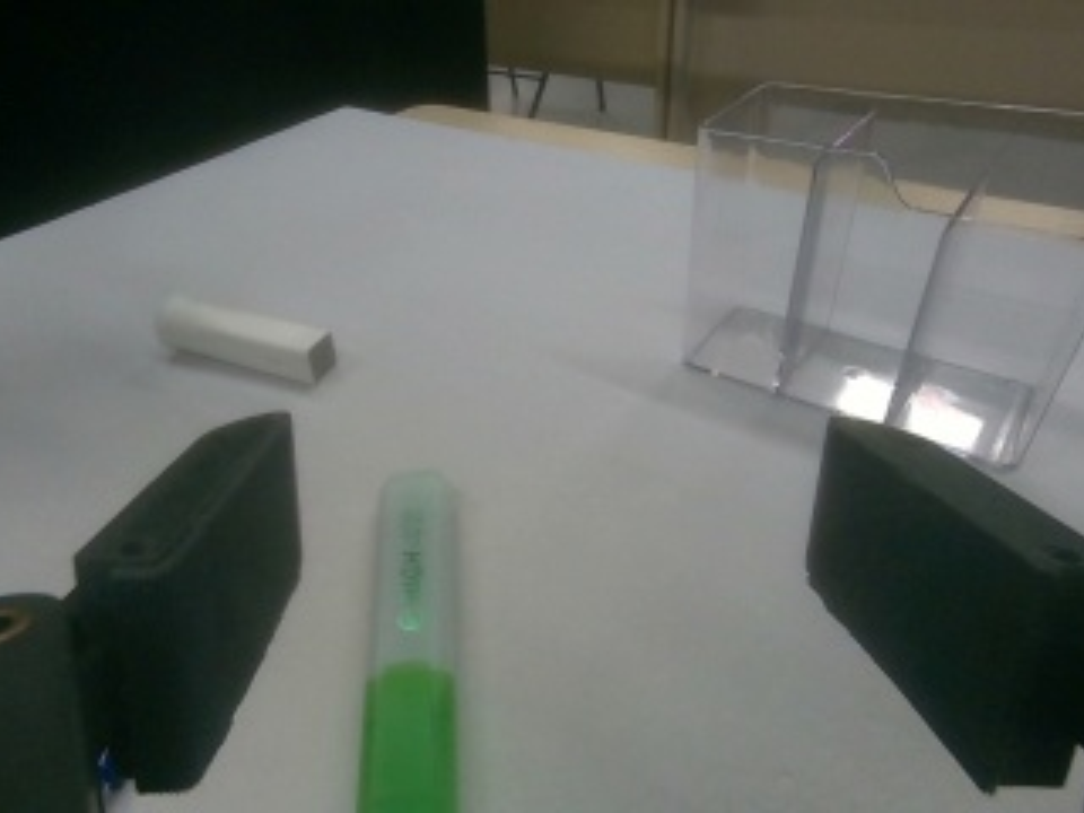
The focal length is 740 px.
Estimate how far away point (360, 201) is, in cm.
49.2
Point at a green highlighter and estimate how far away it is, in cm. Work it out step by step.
Position in the image: (414, 652)
Endpoints: (370, 641), (459, 641)
Size in pixels = 459 - 370 = 89 px
Real size ≈ 2.5 cm
Depth = focal length * real size / size in pixels = 740 * 2.5 / 89 = 20.8 cm
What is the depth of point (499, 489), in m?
0.266
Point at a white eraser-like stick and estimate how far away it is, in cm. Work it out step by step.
Position in the image: (245, 340)
Endpoints: (240, 366), (252, 314)
Size in pixels = sqrt((252 - 240)^2 + (366 - 314)^2) = 53 px
Real size ≈ 2.5 cm
Depth = focal length * real size / size in pixels = 740 * 2.5 / 53 = 34.9 cm
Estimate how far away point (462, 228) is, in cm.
44.7
